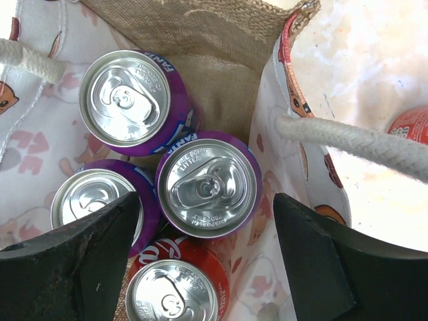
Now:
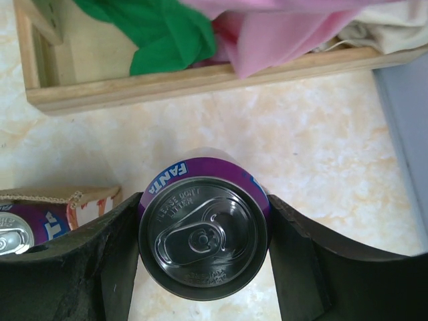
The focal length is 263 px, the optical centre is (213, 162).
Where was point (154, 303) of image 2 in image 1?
hidden
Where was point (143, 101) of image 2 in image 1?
out of view
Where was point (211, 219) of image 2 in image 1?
moved
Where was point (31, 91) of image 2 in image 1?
out of view
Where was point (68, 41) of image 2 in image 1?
out of view
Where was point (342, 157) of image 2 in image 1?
out of view
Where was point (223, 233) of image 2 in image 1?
moved
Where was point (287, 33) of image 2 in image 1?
out of view
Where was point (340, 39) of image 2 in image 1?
out of view
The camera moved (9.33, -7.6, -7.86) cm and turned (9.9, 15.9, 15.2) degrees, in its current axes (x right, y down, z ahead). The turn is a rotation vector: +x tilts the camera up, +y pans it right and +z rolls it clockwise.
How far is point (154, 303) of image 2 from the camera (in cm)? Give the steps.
Same point in image 1: hidden, so can't triangulate
Depth by eye ≈ 33.0 cm
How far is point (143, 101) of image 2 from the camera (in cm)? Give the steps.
Same point in image 1: out of view, so can't triangulate
Depth by eye ≈ 36.0 cm
